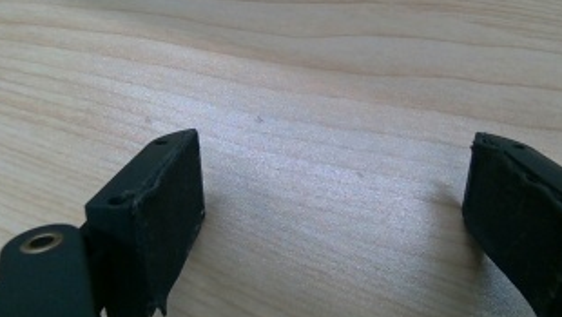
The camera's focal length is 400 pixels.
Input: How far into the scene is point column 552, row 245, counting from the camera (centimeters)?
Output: Roughly 6.3 cm.
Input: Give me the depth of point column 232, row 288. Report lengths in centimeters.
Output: Roughly 9.7 cm from the viewpoint.
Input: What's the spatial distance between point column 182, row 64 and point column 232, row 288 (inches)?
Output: That's roughly 2.9 in.
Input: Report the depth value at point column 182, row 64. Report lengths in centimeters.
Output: The camera is 12.9 cm from point column 182, row 64.
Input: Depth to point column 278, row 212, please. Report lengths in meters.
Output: Somewhere near 0.105 m.
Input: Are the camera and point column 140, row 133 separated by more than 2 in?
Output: yes
